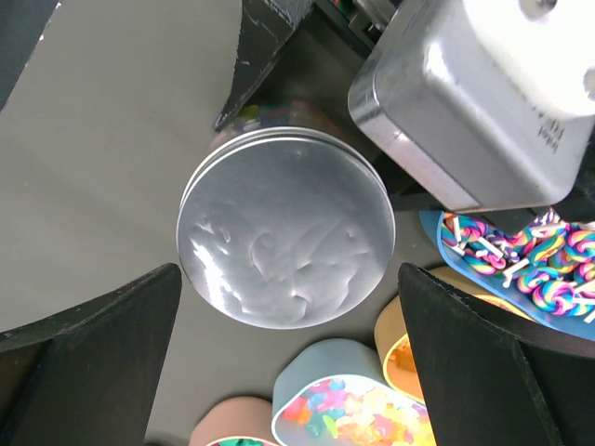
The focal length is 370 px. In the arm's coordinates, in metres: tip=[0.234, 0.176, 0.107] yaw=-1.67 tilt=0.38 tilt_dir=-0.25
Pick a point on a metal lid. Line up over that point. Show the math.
Metal lid: pixel (285, 222)
Spot straight below the gripper: (288, 275)
Gap right in the image ~ -0.001 m
Gap up in the image ~ 0.025 m
Image right, in the arm's axes = (cos(yaw), sin(yaw)) = (cos(-1.67), sin(-1.67)) = (-0.099, -0.995)
Image up, in the arm's axes = (-sin(yaw), cos(yaw)) = (0.995, -0.099)
Move = gap right * image right + gap up * image up = -0.001 * (-0.099, -0.995) + 0.025 * (0.995, -0.099) = (0.025, -0.001) m
New position = tip + move = (0.234, 0.176) + (0.025, -0.001) = (0.259, 0.175) m
Length of the move = sqrt(0.025**2 + (-0.001)**2) = 0.025 m
Lined up before the move (within 0.02 m)? 0.025 >= 0.02, so no
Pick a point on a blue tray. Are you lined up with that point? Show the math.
Blue tray: pixel (573, 325)
Spot straight below the gripper: (288, 275)
Gap right in the image ~ 0.207 m
Gap up in the image ~ -0.096 m
Image right, in the arm's axes = (cos(yaw), sin(yaw)) = (cos(-1.67), sin(-1.67)) = (-0.099, -0.995)
Image up, in the arm's axes = (-sin(yaw), cos(yaw)) = (0.995, -0.099)
Move = gap right * image right + gap up * image up = 0.207 * (-0.099, -0.995) + (-0.096) * (0.995, -0.099) = (-0.116, -0.196) m
New position = tip + move = (0.234, 0.176) + (-0.116, -0.196) = (0.118, -0.020) m
Length of the move = sqrt((-0.116)**2 + (-0.196)**2) = 0.228 m
Lined up (within 0.02 m)? 0.228 >= 0.02, so no
